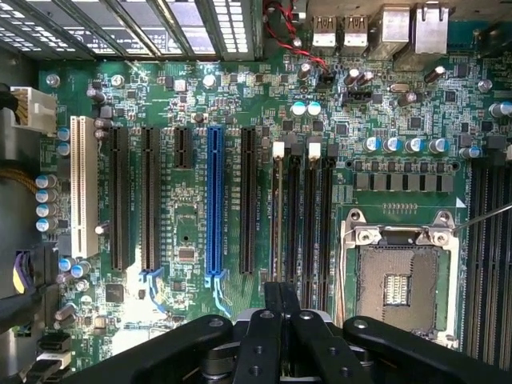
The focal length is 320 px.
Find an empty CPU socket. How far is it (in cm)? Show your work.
Location: (398, 284)
Edges: (358, 286), (435, 289)
Span in the image = sqrt((435 - 358)^2 + (289 - 286)^2) = 77 px
True span ≈ 4.9 cm
Distance from the camera = focal length * true span / span in the image = 320 * 4.9 / 77 = 20.4 cm
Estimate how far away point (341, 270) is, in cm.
18.2
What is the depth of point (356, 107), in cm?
19.5
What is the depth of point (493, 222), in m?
0.193
